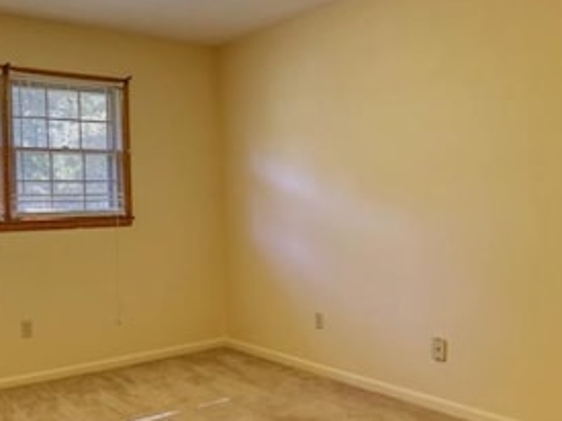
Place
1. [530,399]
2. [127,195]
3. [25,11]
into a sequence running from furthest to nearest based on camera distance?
[127,195], [25,11], [530,399]

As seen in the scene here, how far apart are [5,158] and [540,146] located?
3.22 metres

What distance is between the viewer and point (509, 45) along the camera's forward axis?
11.1 feet

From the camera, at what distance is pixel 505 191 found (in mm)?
3443

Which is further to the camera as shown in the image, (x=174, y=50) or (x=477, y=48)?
(x=174, y=50)

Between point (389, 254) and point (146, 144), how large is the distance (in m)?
2.06

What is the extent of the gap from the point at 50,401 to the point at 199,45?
3.00 metres

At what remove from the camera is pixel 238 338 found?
523cm

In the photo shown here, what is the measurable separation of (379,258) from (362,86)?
1100 millimetres

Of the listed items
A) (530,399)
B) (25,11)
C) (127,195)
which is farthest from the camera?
(127,195)

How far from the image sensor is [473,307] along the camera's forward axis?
359 cm

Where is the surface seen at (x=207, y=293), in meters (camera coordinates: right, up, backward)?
(-0.63, -0.69, -5.21)

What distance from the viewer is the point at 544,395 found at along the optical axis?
3.32m

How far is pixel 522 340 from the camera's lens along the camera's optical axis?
340 cm

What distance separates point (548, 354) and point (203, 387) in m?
2.06

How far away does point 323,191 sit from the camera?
4.39 m

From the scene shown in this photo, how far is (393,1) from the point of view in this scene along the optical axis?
3904 mm

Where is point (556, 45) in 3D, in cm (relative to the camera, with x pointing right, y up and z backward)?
(130, 79, -322)

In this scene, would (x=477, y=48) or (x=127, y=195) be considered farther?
(x=127, y=195)

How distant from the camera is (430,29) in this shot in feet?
12.2

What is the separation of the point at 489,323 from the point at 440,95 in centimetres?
129

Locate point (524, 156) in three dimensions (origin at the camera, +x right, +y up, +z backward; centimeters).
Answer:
(121, 28, -337)
